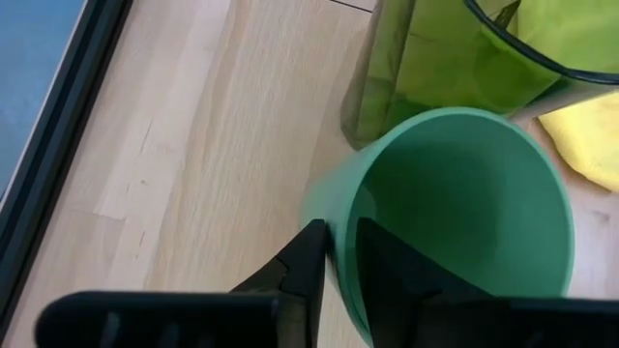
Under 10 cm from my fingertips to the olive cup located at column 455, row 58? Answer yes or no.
Yes
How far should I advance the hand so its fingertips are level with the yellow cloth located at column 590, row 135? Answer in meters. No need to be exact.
That'd be 0.21 m.
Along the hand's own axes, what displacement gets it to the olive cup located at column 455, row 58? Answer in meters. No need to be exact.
Move the gripper 0.04 m right, 0.06 m up and 0.02 m forward.
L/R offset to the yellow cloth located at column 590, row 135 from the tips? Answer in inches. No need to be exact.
Around 10 in right.
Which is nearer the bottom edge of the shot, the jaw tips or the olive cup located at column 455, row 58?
The jaw tips are closer to the bottom edge than the olive cup located at column 455, row 58.
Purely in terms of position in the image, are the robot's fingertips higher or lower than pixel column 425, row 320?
The robot's fingertips are higher in the image.
